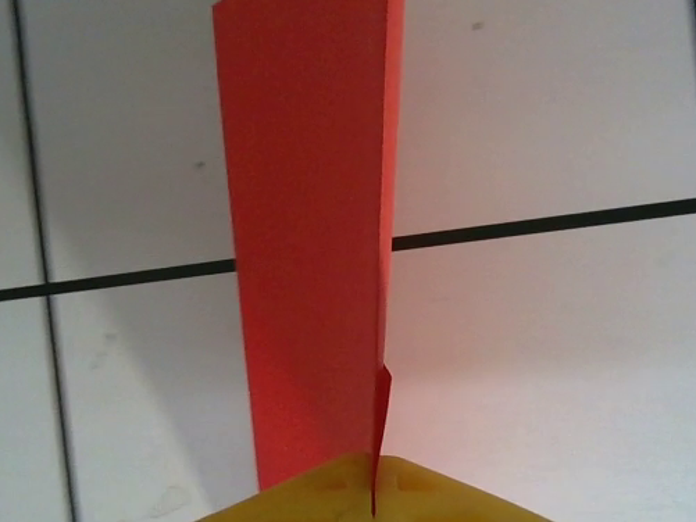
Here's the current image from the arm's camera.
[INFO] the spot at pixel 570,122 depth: 147 millimetres.
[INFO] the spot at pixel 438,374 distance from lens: 152 millimetres.
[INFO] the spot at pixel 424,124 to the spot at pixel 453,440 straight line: 89 millimetres.
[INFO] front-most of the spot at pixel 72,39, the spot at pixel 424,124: The spot at pixel 424,124.
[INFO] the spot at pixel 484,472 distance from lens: 149 millimetres.
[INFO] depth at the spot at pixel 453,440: 151 millimetres.
